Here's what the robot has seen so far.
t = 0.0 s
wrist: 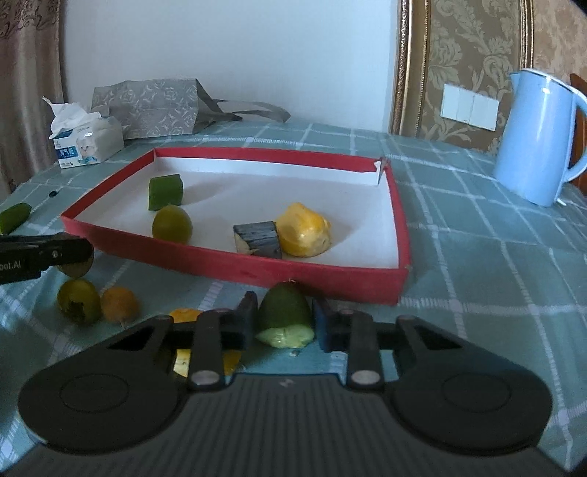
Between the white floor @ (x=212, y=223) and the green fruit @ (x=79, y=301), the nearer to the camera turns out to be the green fruit.
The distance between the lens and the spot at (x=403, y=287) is 19 centimetres.
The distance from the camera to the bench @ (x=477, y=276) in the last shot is 20 centimetres.
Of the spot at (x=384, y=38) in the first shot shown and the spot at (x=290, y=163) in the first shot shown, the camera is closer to the spot at (x=290, y=163) in the first shot shown.
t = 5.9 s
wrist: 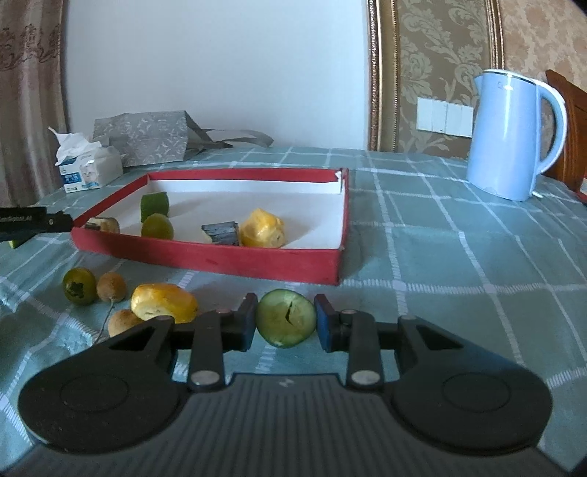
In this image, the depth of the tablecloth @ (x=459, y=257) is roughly 24 centimetres.
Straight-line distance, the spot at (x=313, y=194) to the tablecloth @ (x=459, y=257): 20 centimetres.
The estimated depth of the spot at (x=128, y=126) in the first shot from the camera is 49 centimetres.
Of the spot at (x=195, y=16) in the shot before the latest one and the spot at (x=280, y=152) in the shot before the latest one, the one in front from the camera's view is the spot at (x=280, y=152) in the shot before the latest one.
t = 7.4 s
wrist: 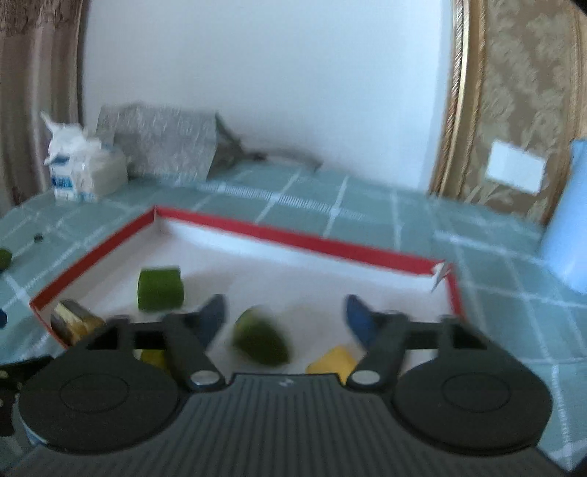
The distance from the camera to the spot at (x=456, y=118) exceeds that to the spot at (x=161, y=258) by 20 centimetres.
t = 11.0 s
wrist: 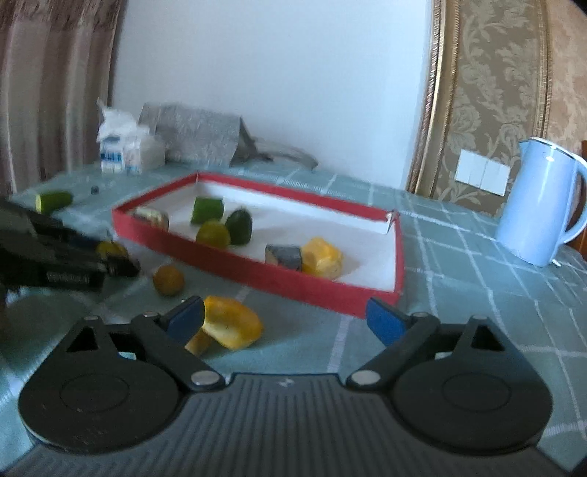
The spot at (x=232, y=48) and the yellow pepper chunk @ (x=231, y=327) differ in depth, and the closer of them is the yellow pepper chunk @ (x=231, y=327).
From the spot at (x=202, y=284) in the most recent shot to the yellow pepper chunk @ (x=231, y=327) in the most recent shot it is 9 centimetres.
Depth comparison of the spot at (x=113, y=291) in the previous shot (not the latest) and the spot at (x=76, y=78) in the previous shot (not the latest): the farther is the spot at (x=76, y=78) in the previous shot (not the latest).
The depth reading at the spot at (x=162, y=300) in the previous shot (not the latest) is 19 centimetres.
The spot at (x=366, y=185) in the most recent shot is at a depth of 61 centimetres.
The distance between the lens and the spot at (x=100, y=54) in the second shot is 74 centimetres.
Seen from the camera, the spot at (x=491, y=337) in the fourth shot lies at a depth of 6 centimetres.
